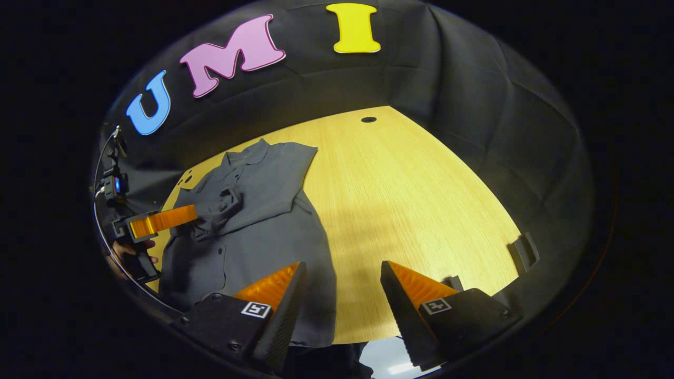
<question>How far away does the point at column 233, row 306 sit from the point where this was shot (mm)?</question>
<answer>57 millimeters.</answer>
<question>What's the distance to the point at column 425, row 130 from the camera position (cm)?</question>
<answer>42.4 centimeters.</answer>
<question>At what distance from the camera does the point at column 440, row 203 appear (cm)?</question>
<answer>24.8 centimeters.</answer>
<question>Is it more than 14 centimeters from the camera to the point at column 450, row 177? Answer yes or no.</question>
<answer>Yes.</answer>
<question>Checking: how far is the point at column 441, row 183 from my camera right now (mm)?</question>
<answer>276 millimeters.</answer>
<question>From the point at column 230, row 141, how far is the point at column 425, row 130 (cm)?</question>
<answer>75.1 centimeters.</answer>
